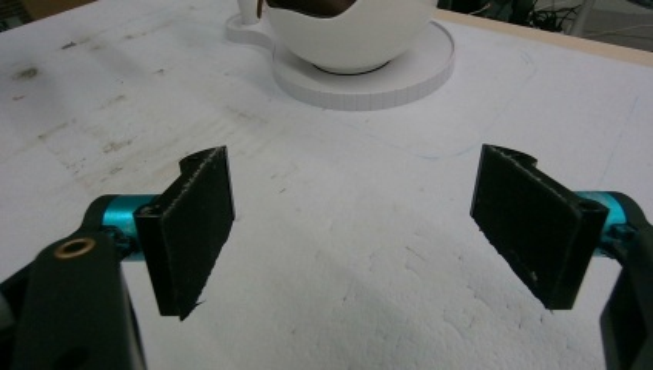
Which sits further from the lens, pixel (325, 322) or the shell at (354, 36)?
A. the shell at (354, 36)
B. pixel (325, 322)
A
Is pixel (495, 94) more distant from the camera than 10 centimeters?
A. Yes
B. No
A
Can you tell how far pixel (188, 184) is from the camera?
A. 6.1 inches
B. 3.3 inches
B
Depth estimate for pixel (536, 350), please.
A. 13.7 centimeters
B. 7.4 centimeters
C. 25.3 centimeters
A
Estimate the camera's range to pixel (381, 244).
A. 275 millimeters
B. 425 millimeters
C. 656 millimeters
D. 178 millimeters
D
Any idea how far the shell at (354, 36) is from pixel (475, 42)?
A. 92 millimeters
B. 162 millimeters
B
